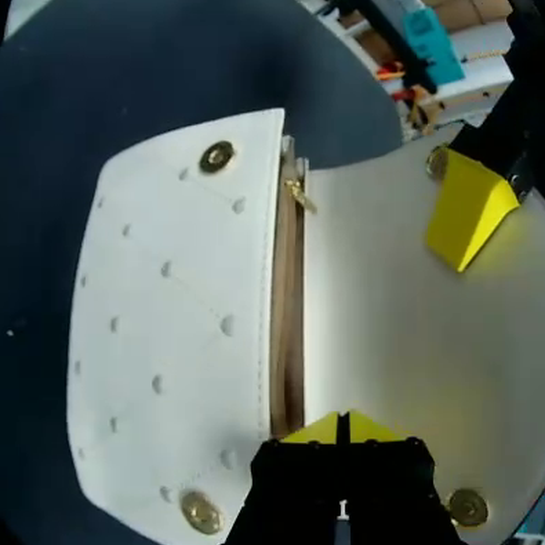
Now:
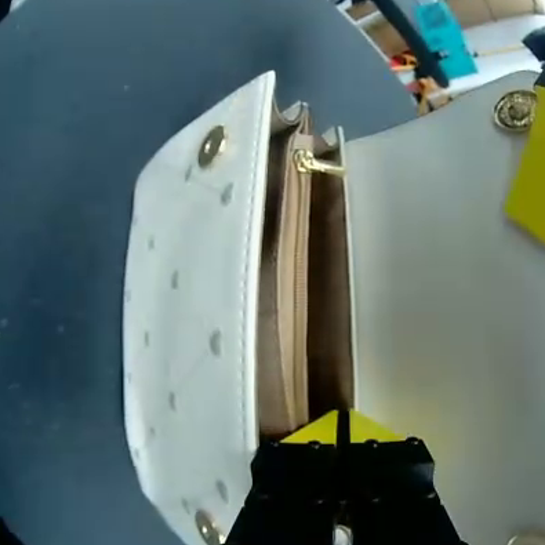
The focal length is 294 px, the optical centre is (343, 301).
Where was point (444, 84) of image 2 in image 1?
[433, 91]
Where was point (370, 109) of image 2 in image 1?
[358, 121]
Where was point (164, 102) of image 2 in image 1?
[165, 121]
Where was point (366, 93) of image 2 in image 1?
[353, 105]
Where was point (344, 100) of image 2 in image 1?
[332, 113]
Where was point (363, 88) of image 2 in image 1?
[351, 101]
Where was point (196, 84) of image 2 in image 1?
[194, 104]
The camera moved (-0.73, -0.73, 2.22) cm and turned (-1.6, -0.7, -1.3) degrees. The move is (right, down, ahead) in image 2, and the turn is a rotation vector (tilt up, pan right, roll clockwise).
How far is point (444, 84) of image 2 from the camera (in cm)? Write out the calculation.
In image 1: (433, 91)
Lens distortion: too large to triangulate
Depth by eye ≈ 103.7 cm
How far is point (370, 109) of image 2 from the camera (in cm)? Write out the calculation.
In image 1: (358, 121)
Lens distortion: too large to triangulate
Depth by eye ≈ 41.3 cm
